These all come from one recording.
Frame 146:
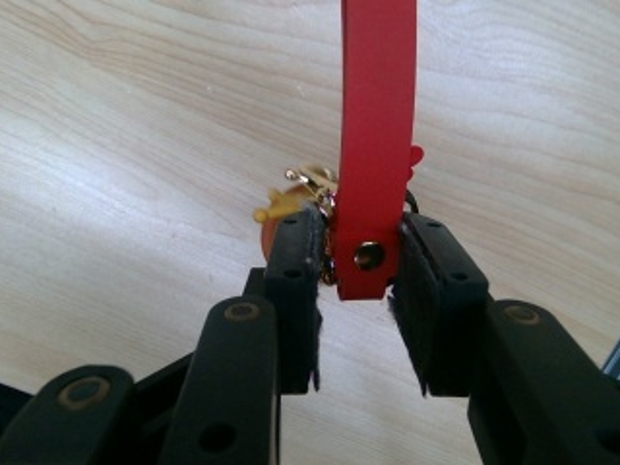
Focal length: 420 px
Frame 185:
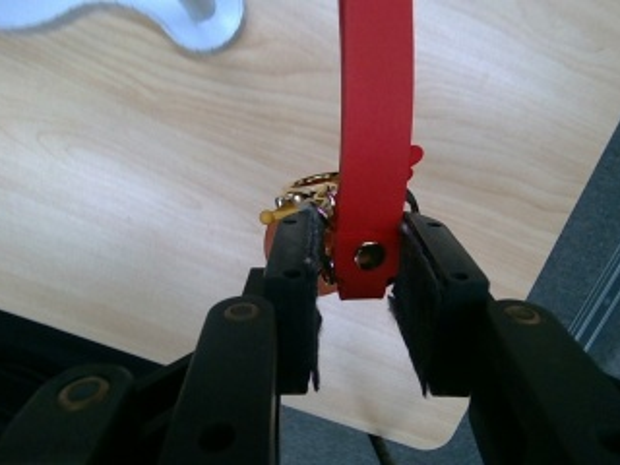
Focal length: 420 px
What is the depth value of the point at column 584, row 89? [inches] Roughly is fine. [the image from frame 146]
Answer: 9 in.
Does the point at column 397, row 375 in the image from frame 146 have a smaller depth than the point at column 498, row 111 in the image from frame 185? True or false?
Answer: True.
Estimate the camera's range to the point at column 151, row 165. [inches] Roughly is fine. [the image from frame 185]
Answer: 12 in.
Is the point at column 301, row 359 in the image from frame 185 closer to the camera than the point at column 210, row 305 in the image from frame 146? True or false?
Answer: True.
